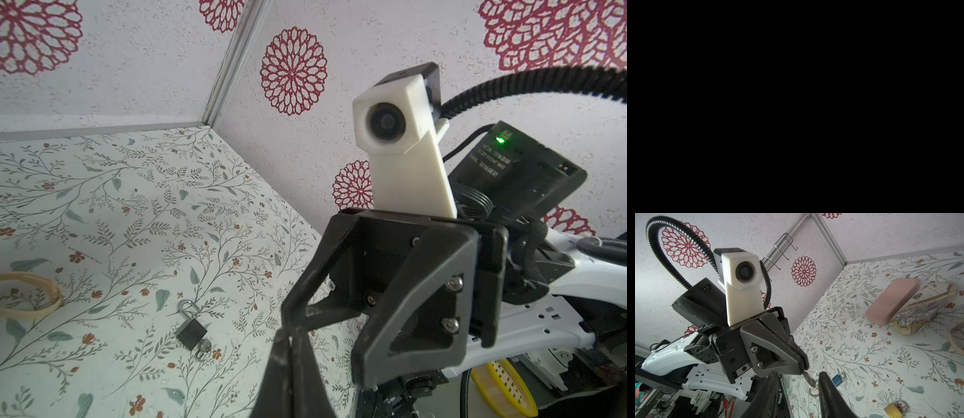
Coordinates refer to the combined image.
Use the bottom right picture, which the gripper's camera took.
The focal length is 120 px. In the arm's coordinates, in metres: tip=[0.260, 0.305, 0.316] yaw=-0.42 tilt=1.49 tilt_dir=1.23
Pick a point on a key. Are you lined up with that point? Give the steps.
Key: at (806, 377)
Going straight down, the gripper lands at: (811, 386)
Gap right in the picture ~ -0.001 m
Gap up in the picture ~ 0.006 m
Picture right, in the arm's axes = (cos(yaw), sin(yaw)) = (cos(-0.42), sin(-0.42)) = (0.913, -0.408)
Picture up, in the arm's axes = (-sin(yaw), cos(yaw)) = (0.408, 0.913)
Move = gap right * picture right + gap up * picture up = -0.001 * (0.913, -0.408) + 0.006 * (0.408, 0.913) = (0.002, 0.006) m
Target = tip + move = (0.260, 0.305) + (0.002, 0.006) = (0.262, 0.311) m
Length of the move = sqrt(0.002**2 + 0.006**2) = 0.006 m
Lined up (within 0.02 m)? 0.006 < 0.02, so yes
